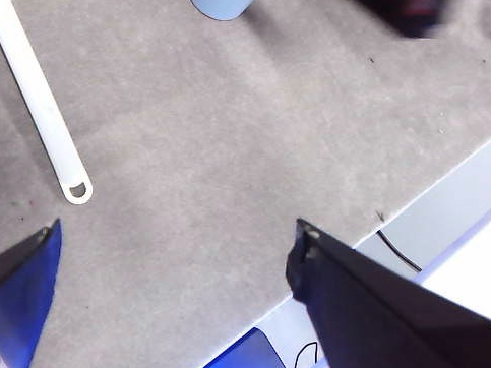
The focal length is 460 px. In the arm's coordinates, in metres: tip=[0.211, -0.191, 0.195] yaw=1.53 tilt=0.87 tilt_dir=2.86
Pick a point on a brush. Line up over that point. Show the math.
Brush: at (33, 97)
Spot straight below the gripper: (95, 317)
Offset right in the image ≈ -0.058 m
Offset up in the image ≈ 0.142 m
Image right, in the arm's axes = (cos(yaw), sin(yaw)) = (cos(1.53), sin(1.53)) = (0.041, 0.999)
Image up, in the arm's axes = (-sin(yaw), cos(yaw)) = (-0.999, 0.041)
Move = offset right × image right + offset up × image up = -0.058 × (0.041, 0.999) + 0.142 × (-0.999, 0.041) = (-0.144, -0.052) m
New position = tip + move = (0.211, -0.191) + (-0.144, -0.052) = (0.067, -0.243) m
Distance to move = √((-0.144)² + (-0.052)²) = 0.153 m
Lined up to begin with (within 0.02 m)? 0.153 ≥ 0.02, so no
